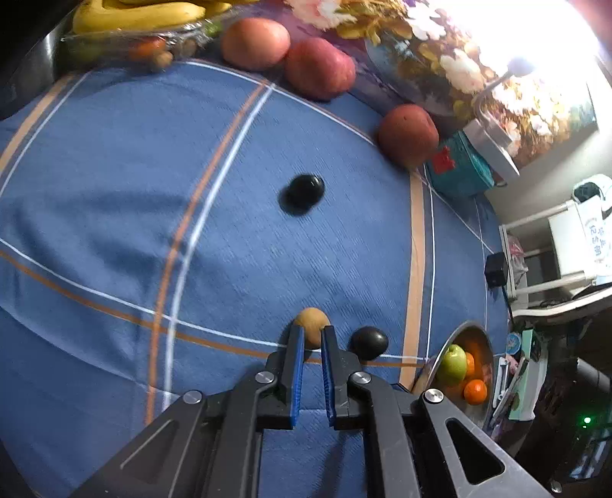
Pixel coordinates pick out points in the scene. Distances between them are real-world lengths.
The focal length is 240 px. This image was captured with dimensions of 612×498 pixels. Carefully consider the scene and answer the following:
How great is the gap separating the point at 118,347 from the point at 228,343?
0.227 ft

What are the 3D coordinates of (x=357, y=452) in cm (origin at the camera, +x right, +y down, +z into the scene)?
(4.1, 15.7, 15.3)

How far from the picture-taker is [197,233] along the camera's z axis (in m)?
0.131

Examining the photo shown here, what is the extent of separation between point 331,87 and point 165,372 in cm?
27.5

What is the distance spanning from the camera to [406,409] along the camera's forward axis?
65 mm

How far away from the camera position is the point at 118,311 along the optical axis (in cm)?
9.8

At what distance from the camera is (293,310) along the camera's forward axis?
0.503ft

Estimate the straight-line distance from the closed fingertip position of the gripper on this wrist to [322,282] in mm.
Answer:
46

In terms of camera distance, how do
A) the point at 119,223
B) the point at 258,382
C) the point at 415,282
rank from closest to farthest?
the point at 258,382, the point at 119,223, the point at 415,282

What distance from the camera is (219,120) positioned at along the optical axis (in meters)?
0.149

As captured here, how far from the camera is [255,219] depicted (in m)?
0.152

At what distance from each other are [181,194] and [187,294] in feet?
0.208

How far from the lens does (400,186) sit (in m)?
0.242

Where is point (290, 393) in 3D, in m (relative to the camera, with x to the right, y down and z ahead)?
(-0.007, 0.043, 0.073)

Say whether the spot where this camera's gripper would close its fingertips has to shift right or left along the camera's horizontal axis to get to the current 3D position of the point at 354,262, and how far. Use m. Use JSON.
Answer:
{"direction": "right", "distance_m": 0.036}

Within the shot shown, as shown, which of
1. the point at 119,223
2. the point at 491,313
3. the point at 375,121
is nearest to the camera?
the point at 119,223

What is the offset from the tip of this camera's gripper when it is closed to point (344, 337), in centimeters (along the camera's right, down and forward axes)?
(2.6, 1.6, 3.9)

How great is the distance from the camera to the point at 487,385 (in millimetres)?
248

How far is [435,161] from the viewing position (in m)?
0.286

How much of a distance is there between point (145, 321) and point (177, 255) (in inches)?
1.69

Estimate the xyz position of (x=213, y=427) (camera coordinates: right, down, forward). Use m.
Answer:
(-0.032, 0.053, 0.061)

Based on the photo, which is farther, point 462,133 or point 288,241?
point 462,133

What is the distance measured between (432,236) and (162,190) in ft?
0.909

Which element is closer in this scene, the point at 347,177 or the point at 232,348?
the point at 232,348

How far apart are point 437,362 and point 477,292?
214mm

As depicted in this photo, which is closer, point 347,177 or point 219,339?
point 219,339

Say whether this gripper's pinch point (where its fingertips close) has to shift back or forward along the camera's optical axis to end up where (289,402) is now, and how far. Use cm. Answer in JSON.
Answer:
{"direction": "back", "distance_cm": 6.0}
